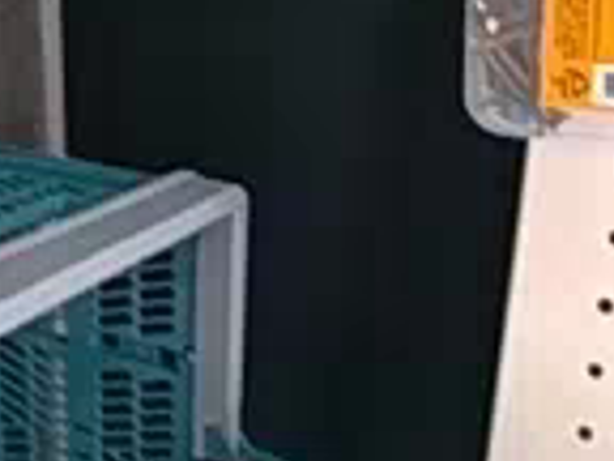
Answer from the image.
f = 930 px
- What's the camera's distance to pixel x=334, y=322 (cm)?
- About 48.3 cm
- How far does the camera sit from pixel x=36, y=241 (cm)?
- About 31.6 cm
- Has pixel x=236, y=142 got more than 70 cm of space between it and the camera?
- No
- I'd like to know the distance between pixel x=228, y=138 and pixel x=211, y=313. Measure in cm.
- About 10.6 cm
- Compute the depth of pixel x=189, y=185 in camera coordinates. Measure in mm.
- About 388 mm
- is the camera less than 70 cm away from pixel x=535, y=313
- Yes
